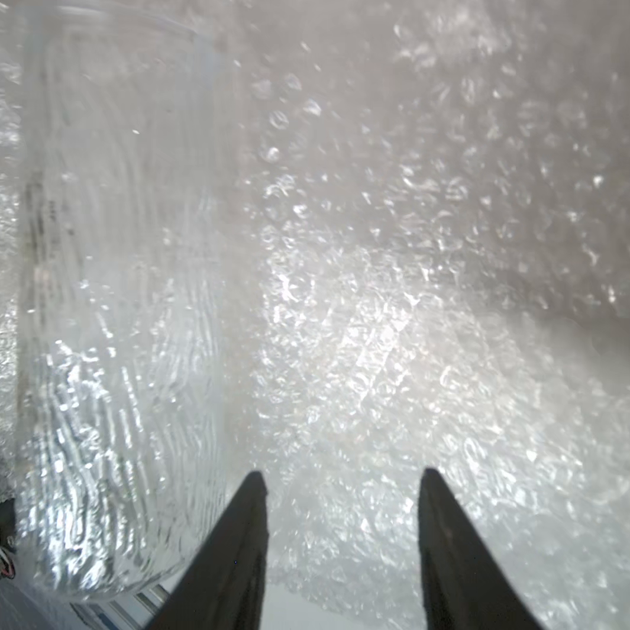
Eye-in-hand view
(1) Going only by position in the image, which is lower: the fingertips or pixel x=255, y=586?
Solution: pixel x=255, y=586
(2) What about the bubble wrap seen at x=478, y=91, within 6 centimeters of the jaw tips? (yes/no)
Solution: no
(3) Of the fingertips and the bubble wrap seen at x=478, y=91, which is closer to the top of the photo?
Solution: the bubble wrap seen at x=478, y=91
